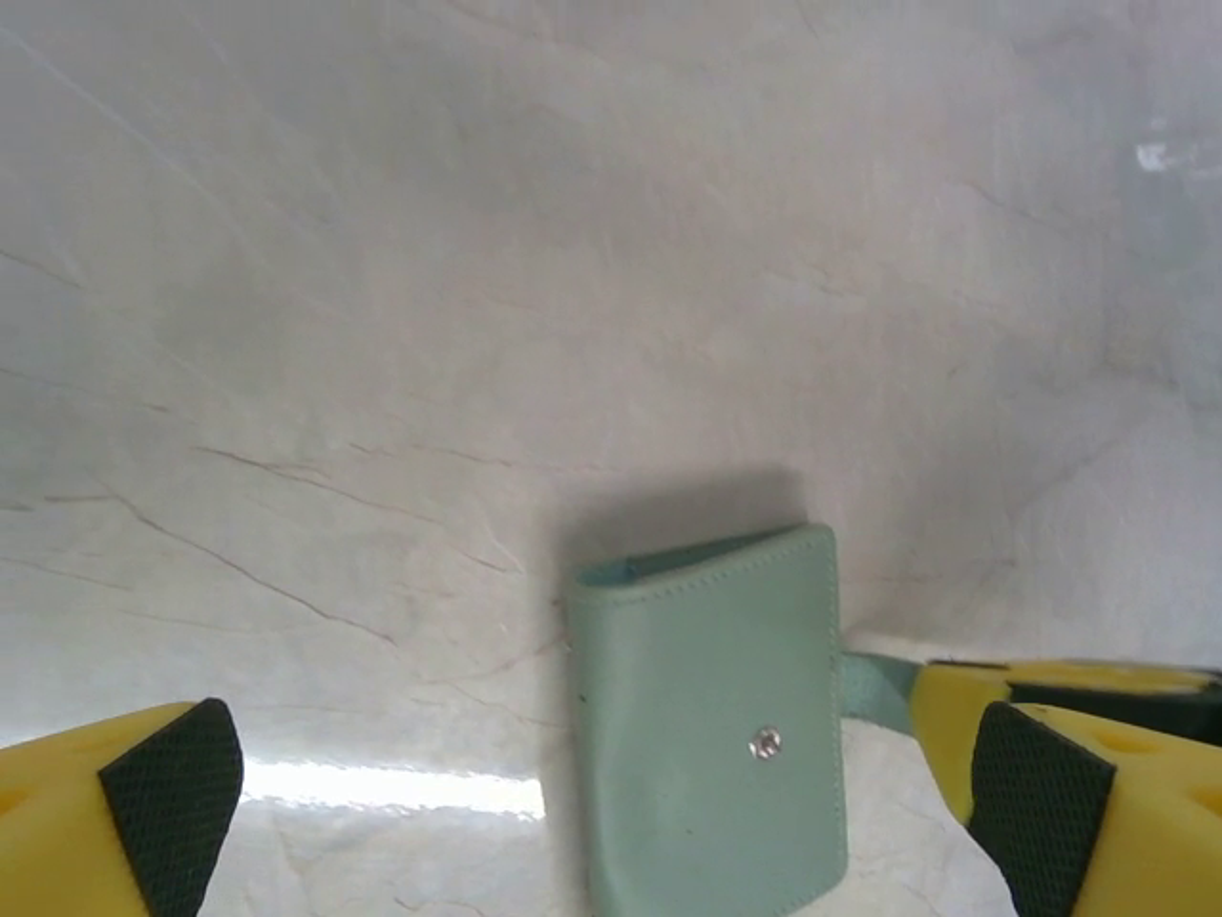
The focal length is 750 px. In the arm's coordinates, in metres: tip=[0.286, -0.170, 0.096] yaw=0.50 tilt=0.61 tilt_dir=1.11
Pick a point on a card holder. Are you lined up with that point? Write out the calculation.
Card holder: at (711, 717)
Where the gripper would land if lowered vertically: (421, 589)
Gap right in the picture ≈ 0.068 m
Gap up in the picture ≈ -0.041 m
Picture right, in the arm's axes = (cos(yaw), sin(yaw)) = (cos(0.50), sin(0.50)) = (0.878, 0.479)
Picture up, in the arm's axes = (-sin(yaw), cos(yaw)) = (-0.479, 0.878)
Move = gap right · picture right + gap up · picture up = 0.068 · (0.878, 0.479) + (-0.041) · (-0.479, 0.878) = (0.079, -0.003) m
Target = tip + move = (0.286, -0.170) + (0.079, -0.003) = (0.365, -0.173) m
Distance to move = √(0.079² + (-0.003)²) = 0.079 m
Lined up (within 0.02 m)? 0.079 ≥ 0.02, so no
